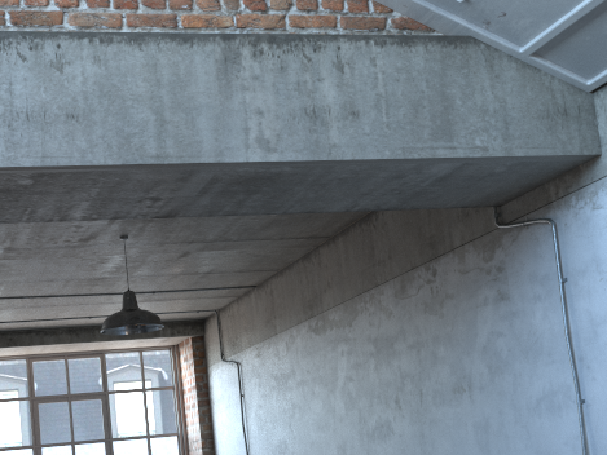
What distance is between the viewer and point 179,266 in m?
10.6

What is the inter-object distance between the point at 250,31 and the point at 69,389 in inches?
356

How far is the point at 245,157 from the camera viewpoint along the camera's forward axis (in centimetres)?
568

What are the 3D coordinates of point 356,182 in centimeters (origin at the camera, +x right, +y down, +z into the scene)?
(29, -24, 635)

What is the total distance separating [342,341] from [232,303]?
320 cm

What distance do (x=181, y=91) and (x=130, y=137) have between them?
1.19 feet

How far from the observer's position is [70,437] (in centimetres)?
1397

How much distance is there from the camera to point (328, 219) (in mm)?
9326

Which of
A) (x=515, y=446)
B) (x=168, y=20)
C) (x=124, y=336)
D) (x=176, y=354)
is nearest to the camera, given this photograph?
(x=168, y=20)

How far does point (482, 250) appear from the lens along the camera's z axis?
760 centimetres

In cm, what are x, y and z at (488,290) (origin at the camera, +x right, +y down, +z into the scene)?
(119, 41, 754)

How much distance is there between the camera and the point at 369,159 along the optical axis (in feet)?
19.4

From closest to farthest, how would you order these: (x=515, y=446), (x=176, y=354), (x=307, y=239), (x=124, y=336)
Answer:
(x=515, y=446), (x=307, y=239), (x=124, y=336), (x=176, y=354)

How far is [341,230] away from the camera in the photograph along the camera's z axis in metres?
9.82

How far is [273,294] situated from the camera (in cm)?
1151

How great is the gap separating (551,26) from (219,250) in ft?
15.2

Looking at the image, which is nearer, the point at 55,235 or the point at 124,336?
the point at 55,235

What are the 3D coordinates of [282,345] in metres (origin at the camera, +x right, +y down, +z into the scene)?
(-0.20, 1.17, 11.30)

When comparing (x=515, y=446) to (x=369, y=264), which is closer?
(x=515, y=446)

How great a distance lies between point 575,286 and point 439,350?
1743 mm

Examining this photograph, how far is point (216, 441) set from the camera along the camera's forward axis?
13.6 m

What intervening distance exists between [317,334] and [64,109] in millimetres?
5352
